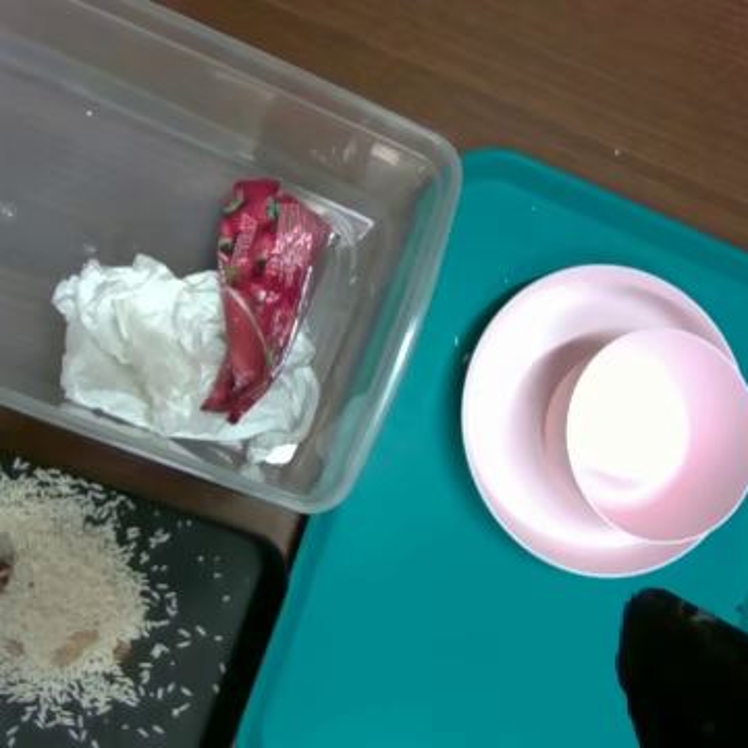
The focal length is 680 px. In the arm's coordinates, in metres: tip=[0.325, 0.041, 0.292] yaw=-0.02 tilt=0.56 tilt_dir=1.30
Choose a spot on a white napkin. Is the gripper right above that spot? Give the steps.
White napkin: pixel (144, 314)
Where the gripper would land: (220, 487)
Gap right in the picture ≈ -0.040 m
Gap up in the picture ≈ 0.084 m
Picture right, in the arm's axes = (cos(yaw), sin(yaw)) = (cos(-0.02), sin(-0.02)) = (1.000, -0.020)
Picture up, in the arm's axes = (-sin(yaw), cos(yaw)) = (0.020, 1.000)
Move = gap right × picture right + gap up × picture up = -0.040 × (1.000, -0.020) + 0.084 × (0.020, 1.000) = (-0.038, 0.085) m
Target = tip + move = (0.325, 0.041) + (-0.038, 0.085) = (0.287, 0.126) m
Distance to move = √((-0.038)² + 0.085²) = 0.093 m
Lined up (within 0.02 m)? 0.093 ≥ 0.02, so no
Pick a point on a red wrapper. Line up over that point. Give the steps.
Red wrapper: pixel (273, 231)
Where the gripper would land: (220, 487)
Gap right in the picture ≈ 0.025 m
Gap up in the picture ≈ 0.133 m
Picture right, in the arm's axes = (cos(yaw), sin(yaw)) = (cos(-0.02), sin(-0.02)) = (1.000, -0.020)
Picture up, in the arm's axes = (-sin(yaw), cos(yaw)) = (0.020, 1.000)
Move = gap right × picture right + gap up × picture up = 0.025 × (1.000, -0.020) + 0.133 × (0.020, 1.000) = (0.028, 0.133) m
Target = tip + move = (0.325, 0.041) + (0.028, 0.133) = (0.353, 0.174) m
Distance to move = √(0.028² + 0.133²) = 0.136 m
Lined up already (within 0.02 m)? 0.136 ≥ 0.02, so no
